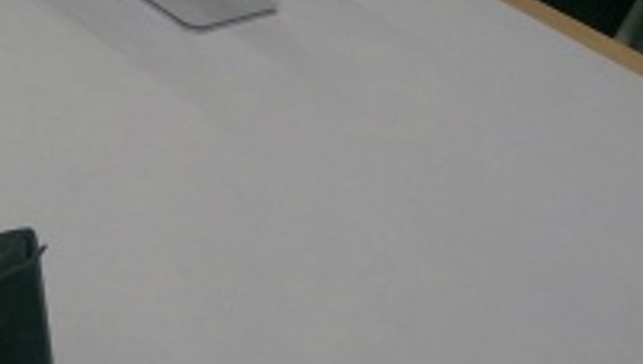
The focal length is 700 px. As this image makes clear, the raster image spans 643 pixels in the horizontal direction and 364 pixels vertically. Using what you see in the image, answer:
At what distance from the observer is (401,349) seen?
0.190m

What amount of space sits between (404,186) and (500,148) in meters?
0.063

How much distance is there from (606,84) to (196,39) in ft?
0.718

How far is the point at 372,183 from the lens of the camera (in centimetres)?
24.7

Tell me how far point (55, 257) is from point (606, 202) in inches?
8.26

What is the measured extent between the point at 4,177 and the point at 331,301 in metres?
0.101

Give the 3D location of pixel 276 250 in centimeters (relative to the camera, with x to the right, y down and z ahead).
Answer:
(-1.3, 2.1, 20.7)

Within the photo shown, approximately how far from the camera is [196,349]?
171mm

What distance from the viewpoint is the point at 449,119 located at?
300mm

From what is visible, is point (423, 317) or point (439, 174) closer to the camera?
point (423, 317)

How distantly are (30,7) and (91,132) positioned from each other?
84 mm

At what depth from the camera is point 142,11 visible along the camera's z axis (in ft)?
0.985

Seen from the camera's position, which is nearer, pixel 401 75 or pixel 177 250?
pixel 177 250

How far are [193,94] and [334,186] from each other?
0.216 ft

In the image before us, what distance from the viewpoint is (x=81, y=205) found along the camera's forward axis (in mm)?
198

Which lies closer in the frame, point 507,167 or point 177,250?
point 177,250

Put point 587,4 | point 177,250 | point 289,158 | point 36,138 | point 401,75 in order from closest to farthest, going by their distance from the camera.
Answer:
1. point 177,250
2. point 36,138
3. point 289,158
4. point 401,75
5. point 587,4

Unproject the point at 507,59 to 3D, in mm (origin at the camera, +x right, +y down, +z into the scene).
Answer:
(96, -64, 368)

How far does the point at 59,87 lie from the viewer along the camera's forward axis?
0.240m

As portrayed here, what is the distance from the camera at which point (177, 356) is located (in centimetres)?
16.7

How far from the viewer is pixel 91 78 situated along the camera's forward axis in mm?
250

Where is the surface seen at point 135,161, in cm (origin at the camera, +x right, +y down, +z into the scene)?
(-5.9, -0.7, 22.1)

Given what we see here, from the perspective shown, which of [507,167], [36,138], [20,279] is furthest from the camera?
[507,167]
